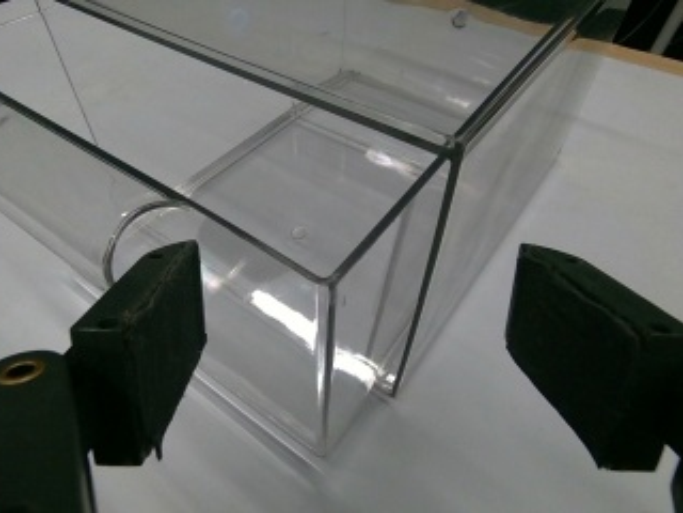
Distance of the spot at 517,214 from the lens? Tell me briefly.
Seen from the camera, the spot at 517,214 lies at a depth of 23.1cm.
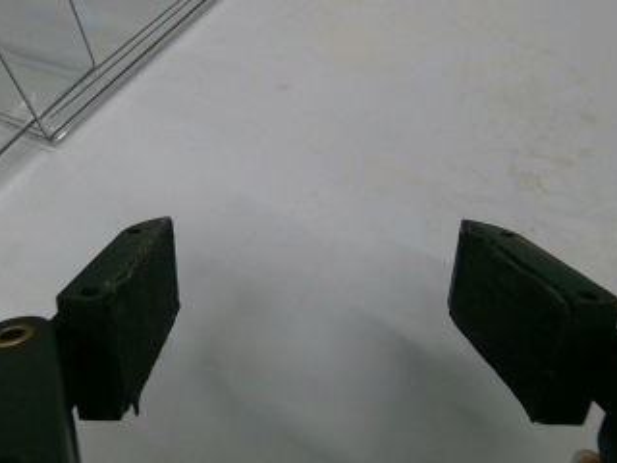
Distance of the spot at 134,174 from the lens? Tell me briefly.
Seen from the camera, the spot at 134,174 lies at a depth of 14.9cm.
